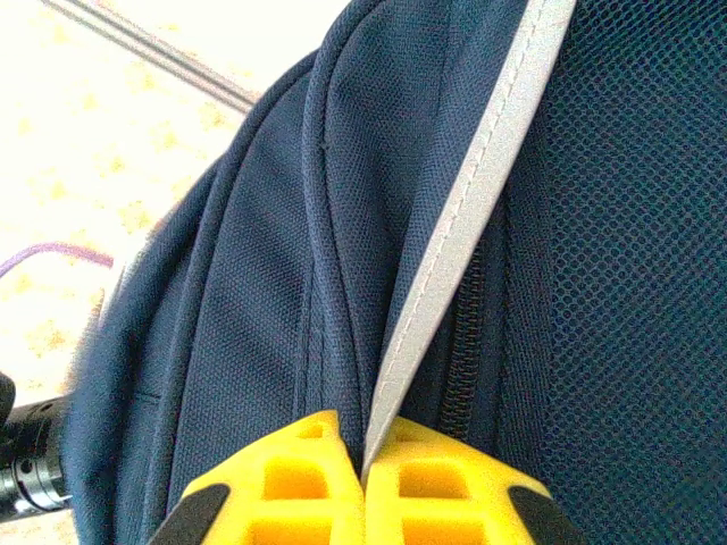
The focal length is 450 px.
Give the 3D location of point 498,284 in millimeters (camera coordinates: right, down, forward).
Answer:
(30, 4, 104)

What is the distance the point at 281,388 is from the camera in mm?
102

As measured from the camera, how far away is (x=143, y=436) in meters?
0.120

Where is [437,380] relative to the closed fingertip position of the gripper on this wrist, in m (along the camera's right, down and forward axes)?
(0.015, -0.010, 0.005)

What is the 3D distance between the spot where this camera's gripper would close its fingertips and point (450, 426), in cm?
1.8

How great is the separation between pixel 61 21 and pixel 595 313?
31.96 inches

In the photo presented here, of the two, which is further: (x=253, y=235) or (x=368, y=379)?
(x=253, y=235)

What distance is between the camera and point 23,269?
0.632 meters

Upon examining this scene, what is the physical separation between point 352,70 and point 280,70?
0.654 m

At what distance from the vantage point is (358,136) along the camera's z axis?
0.098 metres

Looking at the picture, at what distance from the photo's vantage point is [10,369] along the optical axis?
0.633m

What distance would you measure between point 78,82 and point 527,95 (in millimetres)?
778

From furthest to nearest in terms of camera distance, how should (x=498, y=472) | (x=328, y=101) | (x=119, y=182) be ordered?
(x=119, y=182) > (x=328, y=101) > (x=498, y=472)

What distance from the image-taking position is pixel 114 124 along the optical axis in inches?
27.10

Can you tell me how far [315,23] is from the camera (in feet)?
1.803

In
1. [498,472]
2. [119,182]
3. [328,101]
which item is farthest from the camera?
[119,182]

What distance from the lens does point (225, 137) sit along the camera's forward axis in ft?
2.645

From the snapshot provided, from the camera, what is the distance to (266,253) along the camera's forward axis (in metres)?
0.108

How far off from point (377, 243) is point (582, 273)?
0.173 feet

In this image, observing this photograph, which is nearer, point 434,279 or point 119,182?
point 434,279

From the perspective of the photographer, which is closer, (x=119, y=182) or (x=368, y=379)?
(x=368, y=379)

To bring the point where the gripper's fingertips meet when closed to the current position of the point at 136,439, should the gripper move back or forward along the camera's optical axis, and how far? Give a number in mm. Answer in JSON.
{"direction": "forward", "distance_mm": 28}

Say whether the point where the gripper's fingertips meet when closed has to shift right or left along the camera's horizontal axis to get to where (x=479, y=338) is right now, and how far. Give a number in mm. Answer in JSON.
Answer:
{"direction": "right", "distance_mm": 25}

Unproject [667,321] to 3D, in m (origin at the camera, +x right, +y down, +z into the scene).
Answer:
(0.071, 0.013, 0.105)

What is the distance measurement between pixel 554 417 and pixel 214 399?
8.0 cm

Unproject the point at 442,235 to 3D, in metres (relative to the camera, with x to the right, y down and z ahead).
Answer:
(0.013, -0.006, 0.076)

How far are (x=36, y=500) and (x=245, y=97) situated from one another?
0.725 m
